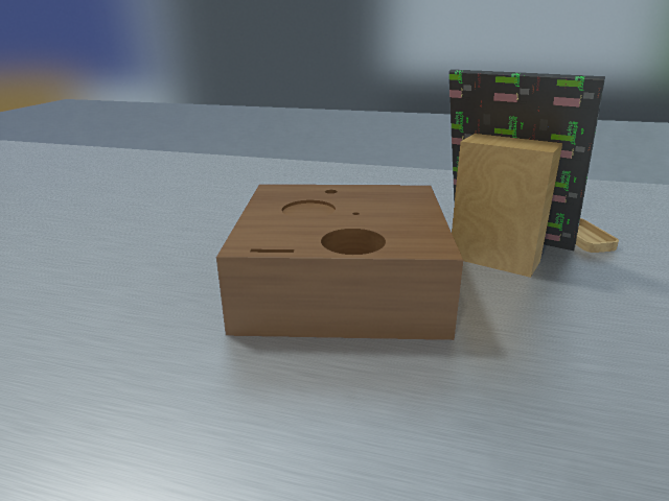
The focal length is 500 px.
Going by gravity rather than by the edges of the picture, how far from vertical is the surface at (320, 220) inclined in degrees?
approx. 84 degrees
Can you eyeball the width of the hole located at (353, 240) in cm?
approx. 5 cm
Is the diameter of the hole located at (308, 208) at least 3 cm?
yes
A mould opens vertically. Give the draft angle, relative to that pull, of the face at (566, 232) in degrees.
approx. 20 degrees
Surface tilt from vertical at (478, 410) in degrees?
approx. 90 degrees
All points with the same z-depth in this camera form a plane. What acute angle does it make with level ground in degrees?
approx. 65 degrees
